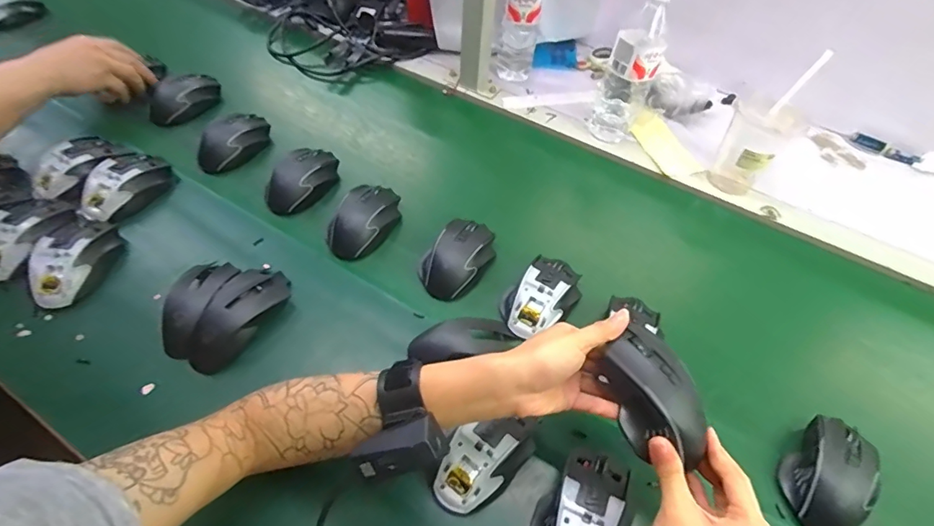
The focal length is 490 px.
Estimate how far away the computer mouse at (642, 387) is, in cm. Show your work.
Edge pixels: (625, 330), (692, 471)
Physical span: about 12.5 cm
Span in the image = sqrt((692 - 625)^2 + (471 - 330)^2) = 156 px
Distance from the camera = focal length * physical span / span in the image = 490 * 12.5 / 156 = 39.3 cm
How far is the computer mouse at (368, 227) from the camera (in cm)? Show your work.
Edge pixels: (389, 188), (335, 256)
Physical span: about 11.4 cm
Span in the image = sqrt((389 - 335)^2 + (256 - 188)^2) = 87 px
Distance from the camera = focal length * physical span / span in the image = 490 * 11.4 / 87 = 64.2 cm
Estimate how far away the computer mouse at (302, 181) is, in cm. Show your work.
Edge pixels: (268, 207), (331, 152)
Physical span: about 11.8 cm
Span in the image = sqrt((331 - 268)^2 + (207 - 152)^2) = 84 px
Distance from the camera = focal length * physical span / span in the image = 490 * 11.8 / 84 = 68.8 cm
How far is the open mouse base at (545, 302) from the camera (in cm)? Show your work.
Edge pixels: (568, 264), (514, 334)
Physical span: about 10.4 cm
Span in the image = sqrt((568 - 514)^2 + (334 - 264)^2) = 88 px
Distance from the camera = focal length * physical span / span in the image = 490 * 10.4 / 88 = 57.9 cm
